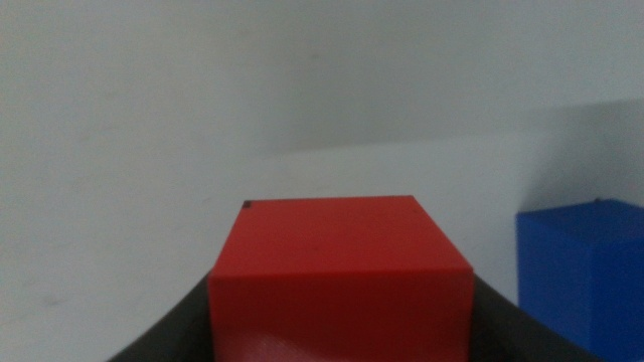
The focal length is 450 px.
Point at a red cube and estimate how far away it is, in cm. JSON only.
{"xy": [340, 278], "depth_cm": 9.6}
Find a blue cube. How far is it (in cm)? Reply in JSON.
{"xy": [580, 240], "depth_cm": 16.9}
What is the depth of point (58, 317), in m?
0.193
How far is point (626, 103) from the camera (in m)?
0.207
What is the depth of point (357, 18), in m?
0.188
